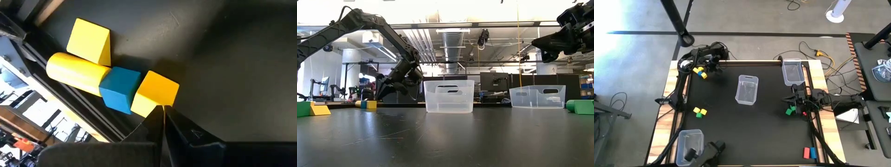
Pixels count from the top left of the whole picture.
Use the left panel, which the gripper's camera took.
1. Could you tell me the width of the yellow wedge near x=89, y=41 in centimeters? Roughly is fine.
3
2. What's the distance to the yellow cube near x=157, y=91 from the camera position in centimeters? Roughly is fine.
12
3. How far is the yellow wedge near x=89, y=41 from me, looking through this camera in centimeters? Roughly is fine.
12
